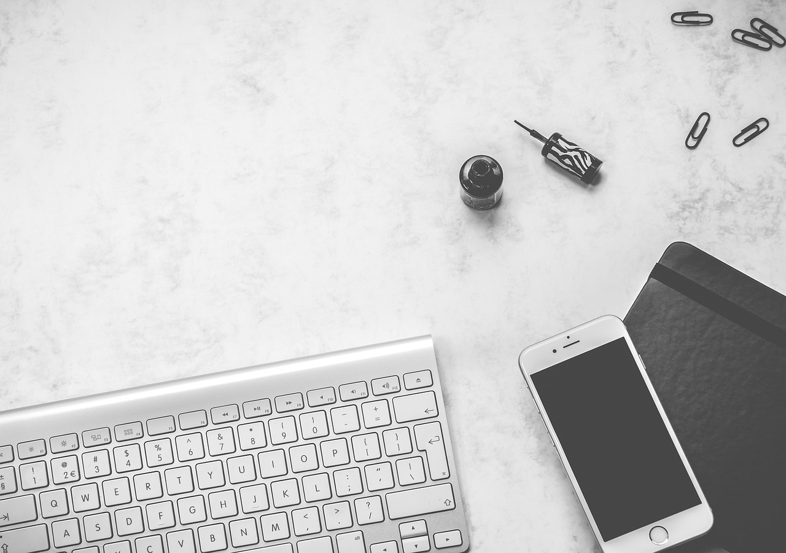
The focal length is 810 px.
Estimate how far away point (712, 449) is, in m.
0.478
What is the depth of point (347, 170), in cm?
51.6
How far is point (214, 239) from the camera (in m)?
0.515
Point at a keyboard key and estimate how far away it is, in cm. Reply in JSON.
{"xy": [420, 501], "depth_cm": 47.0}
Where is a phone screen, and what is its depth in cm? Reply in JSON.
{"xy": [614, 440], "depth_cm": 47.5}
